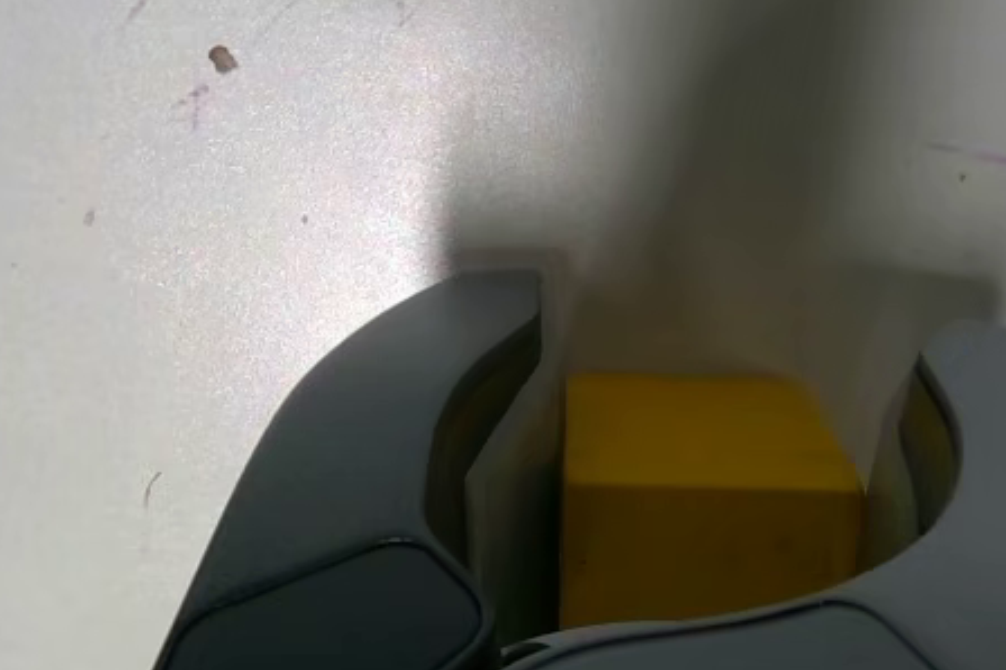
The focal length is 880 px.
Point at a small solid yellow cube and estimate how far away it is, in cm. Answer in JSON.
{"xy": [708, 493], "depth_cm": 11.4}
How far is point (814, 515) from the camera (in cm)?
11.4
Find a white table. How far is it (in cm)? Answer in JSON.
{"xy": [151, 187], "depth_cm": 14.3}
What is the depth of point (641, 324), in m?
0.147
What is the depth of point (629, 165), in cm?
13.8
